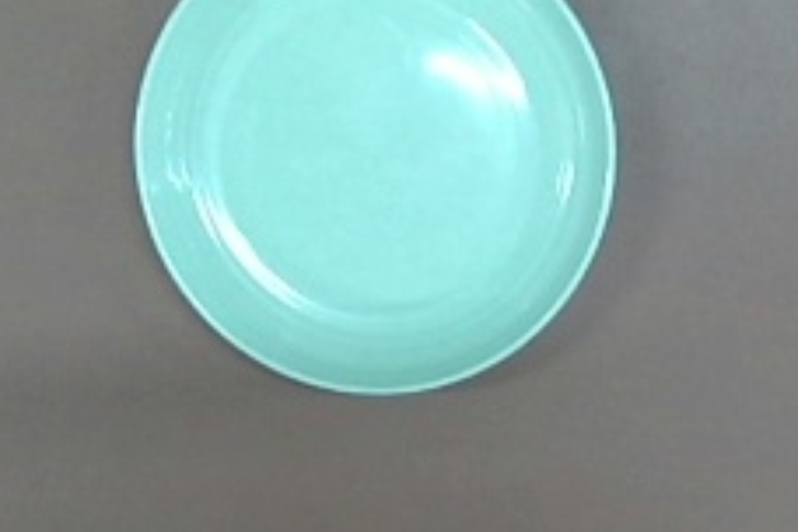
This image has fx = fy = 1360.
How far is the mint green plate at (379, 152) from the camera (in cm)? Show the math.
True size ~ 19.9 cm
Opposite edges: (134, 148), (617, 148)
Apparent size = 617 - 134 = 483 px
Distance from the camera = focal length * true size / apparent size = 1360 * 19.9 / 483 = 56.0 cm
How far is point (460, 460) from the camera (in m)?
0.606
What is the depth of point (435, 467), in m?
0.607
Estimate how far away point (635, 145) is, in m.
0.575
